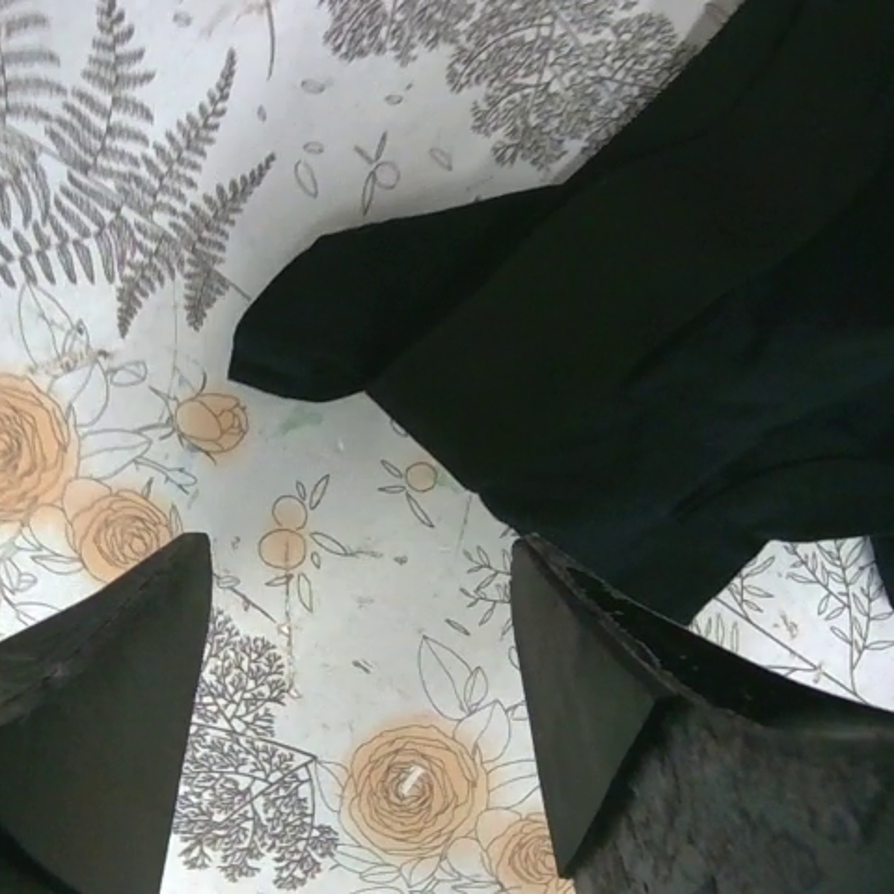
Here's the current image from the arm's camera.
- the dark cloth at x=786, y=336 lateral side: right
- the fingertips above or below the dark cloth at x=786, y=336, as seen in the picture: below
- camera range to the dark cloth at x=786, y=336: 16.6 centimetres
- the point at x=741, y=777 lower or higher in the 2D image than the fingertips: lower
